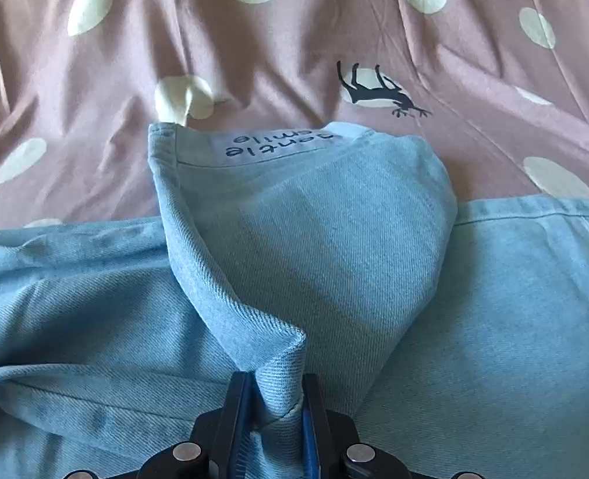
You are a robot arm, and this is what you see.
### What's the camera's distance to the polka-dot sheet @ (258, 41)? Tell me briefly.
318 mm.

### Quick one: depth of the spot at pixel (499, 45)? Tell me briefly.
356 mm, roughly.

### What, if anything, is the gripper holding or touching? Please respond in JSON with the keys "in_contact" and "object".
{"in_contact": true, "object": "blue fabric"}

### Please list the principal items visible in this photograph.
Blue fabric, patterned pinkish cloth, white label, black gripper fingers.

### At what distance from the camera does the spot at pixel (538, 359) appear? Answer in a sentence.
It's about 125 mm away.

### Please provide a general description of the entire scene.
A black two-fingered gripper at the bottom of the view pinches a fold of blue fabric. The blue fabric lies over a dusty pink cloth decorated with pale spots and a dark animal figure. A white label with dark lettering is visible near the upper edge of the raised blue fabric.

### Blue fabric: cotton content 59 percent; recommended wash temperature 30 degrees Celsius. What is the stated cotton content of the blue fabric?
The stated cotton content of the blue fabric is 59 percent.

